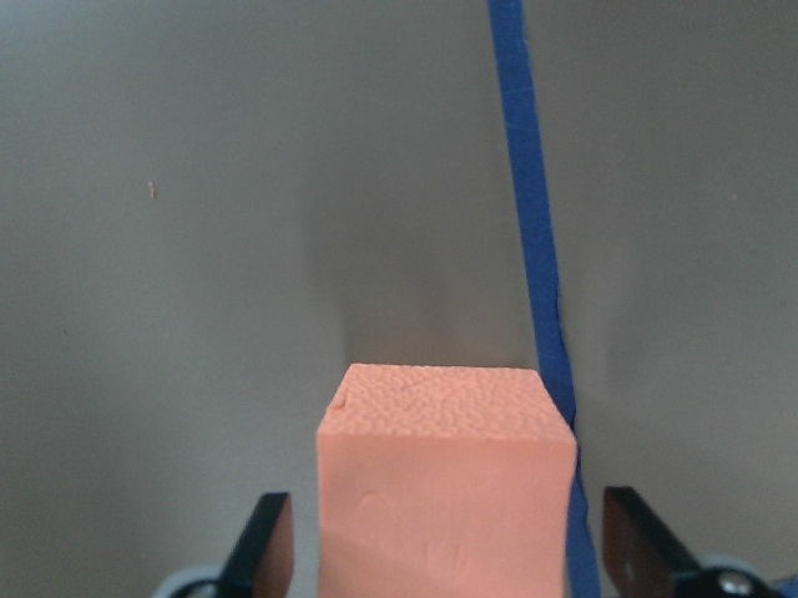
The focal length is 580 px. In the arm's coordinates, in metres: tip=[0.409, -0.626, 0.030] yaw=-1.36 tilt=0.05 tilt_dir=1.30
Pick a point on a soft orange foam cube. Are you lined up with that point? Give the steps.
Soft orange foam cube: at (447, 461)
Where the gripper would land: (444, 509)
Offset right in the picture ≈ -0.001 m
Offset up in the picture ≈ 0.026 m
Picture right, in the arm's axes = (cos(yaw), sin(yaw)) = (cos(-1.36), sin(-1.36)) = (0.209, -0.978)
Picture up, in the arm's axes = (-sin(yaw), cos(yaw)) = (0.978, 0.209)
Move = offset right · picture right + offset up · picture up = -0.001 · (0.209, -0.978) + 0.026 · (0.978, 0.209) = (0.025, 0.006) m
New position = tip + move = (0.409, -0.626) + (0.025, 0.006) = (0.434, -0.620) m
Length of the move = √(0.025² + 0.006²) = 0.026 m
Lined up (within 0.02 m)? 0.026 ≥ 0.02, so no
